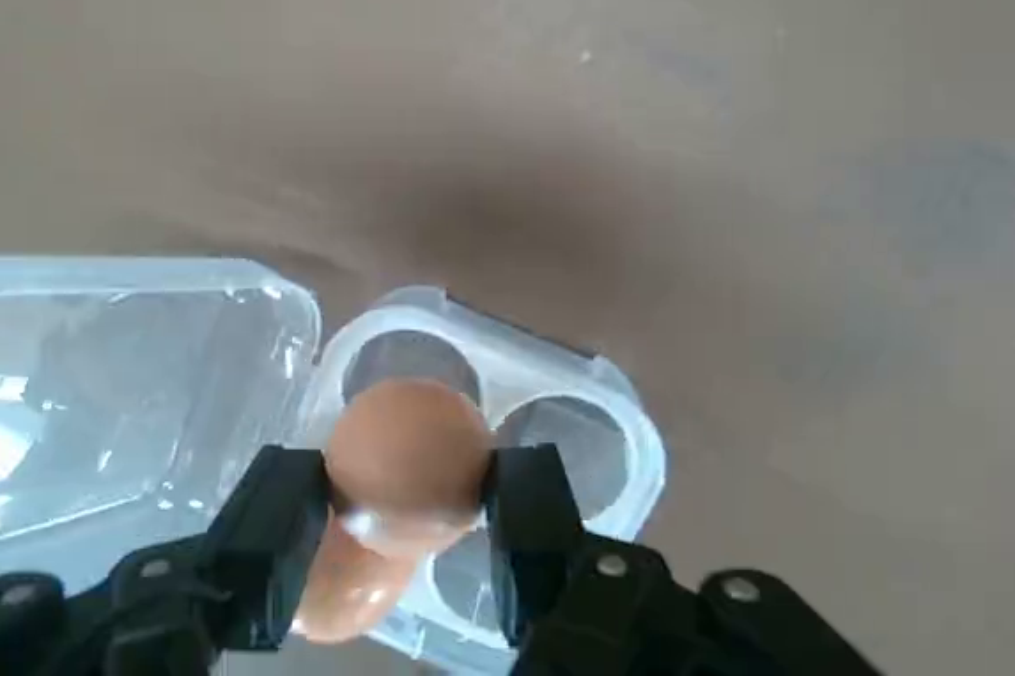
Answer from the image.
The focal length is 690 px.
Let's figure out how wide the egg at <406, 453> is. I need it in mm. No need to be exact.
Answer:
30 mm
